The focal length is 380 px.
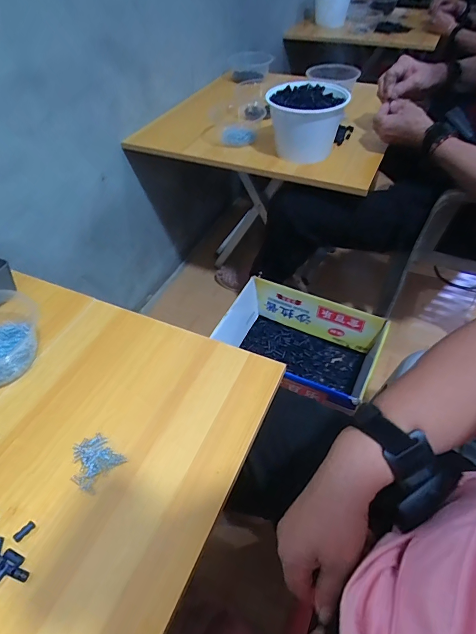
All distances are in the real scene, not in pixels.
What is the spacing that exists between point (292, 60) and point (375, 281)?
1.129 meters

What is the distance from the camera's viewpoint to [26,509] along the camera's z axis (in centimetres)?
36.9

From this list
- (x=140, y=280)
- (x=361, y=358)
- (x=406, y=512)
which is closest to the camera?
(x=406, y=512)

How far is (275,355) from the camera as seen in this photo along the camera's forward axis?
1075 millimetres

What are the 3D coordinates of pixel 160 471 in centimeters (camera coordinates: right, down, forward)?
(-8.0, 15.8, 39.0)

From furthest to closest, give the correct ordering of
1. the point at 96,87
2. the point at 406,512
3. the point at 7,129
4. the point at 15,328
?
the point at 96,87 > the point at 7,129 > the point at 15,328 > the point at 406,512

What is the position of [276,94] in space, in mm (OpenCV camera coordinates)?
(79, -466, 794)

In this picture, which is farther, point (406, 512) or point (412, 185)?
point (412, 185)

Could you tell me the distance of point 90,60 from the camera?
0.765 m

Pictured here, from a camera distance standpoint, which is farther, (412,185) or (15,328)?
(412,185)

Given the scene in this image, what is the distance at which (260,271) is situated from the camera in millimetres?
1047

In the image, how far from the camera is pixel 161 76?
1015 mm

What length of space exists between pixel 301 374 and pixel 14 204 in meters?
0.762

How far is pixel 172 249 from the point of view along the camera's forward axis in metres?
1.239

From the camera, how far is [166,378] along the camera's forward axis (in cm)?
46.0

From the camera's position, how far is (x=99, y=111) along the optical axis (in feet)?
2.713

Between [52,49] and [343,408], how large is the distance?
90.2 centimetres

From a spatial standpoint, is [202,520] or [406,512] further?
[202,520]

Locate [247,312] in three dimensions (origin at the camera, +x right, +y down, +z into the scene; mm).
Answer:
(26, -14, 1108)

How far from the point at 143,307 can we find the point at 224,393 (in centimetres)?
92.3

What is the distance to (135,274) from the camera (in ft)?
3.846

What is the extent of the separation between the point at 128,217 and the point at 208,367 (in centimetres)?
69.7

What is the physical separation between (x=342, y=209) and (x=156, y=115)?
1.873 ft
